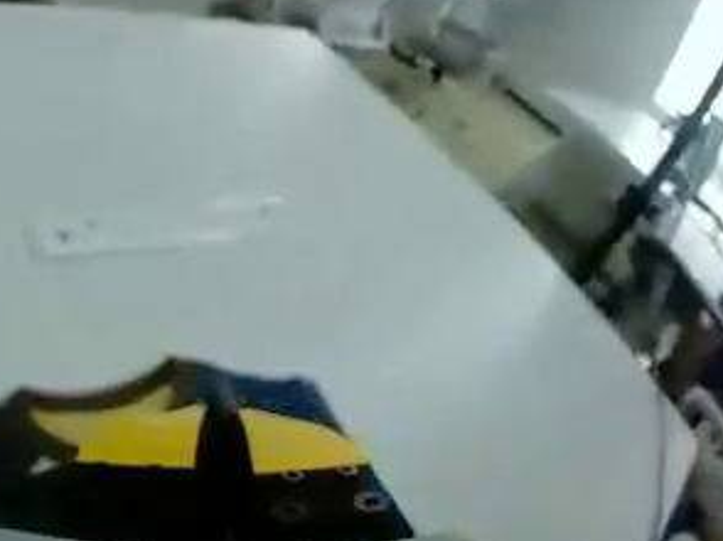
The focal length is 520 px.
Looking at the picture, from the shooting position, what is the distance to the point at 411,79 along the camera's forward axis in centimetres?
402.8

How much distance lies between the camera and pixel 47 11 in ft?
2.284

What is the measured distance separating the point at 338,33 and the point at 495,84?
342.9 cm

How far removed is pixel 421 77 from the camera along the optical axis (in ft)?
13.545

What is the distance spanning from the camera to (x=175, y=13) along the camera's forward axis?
7.037 ft

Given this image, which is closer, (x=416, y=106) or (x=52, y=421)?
(x=52, y=421)

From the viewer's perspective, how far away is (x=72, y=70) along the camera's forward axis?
0.602 metres

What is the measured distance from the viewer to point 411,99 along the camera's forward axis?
11.919ft

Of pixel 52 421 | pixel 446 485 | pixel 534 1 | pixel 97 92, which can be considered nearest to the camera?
pixel 52 421

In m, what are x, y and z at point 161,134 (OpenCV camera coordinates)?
(-0.245, -0.168, 0.593)

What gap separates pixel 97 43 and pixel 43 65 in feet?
0.439

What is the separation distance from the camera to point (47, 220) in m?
0.415

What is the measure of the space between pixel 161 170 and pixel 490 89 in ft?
16.642

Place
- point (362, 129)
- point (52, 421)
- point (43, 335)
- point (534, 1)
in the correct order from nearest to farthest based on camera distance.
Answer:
point (52, 421), point (43, 335), point (362, 129), point (534, 1)

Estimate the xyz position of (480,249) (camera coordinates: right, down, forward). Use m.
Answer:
(0.175, -0.026, 0.750)

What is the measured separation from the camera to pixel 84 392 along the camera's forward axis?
0.329 meters

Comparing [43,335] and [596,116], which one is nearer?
[43,335]

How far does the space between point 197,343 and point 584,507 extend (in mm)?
438

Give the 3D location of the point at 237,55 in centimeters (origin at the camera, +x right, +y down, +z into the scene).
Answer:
(-21.7, -39.2, 87.5)

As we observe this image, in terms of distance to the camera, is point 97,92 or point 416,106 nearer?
point 97,92

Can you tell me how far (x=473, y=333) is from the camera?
60.5 centimetres

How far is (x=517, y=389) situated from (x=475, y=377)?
6.1 cm

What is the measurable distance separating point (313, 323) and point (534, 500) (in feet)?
0.953
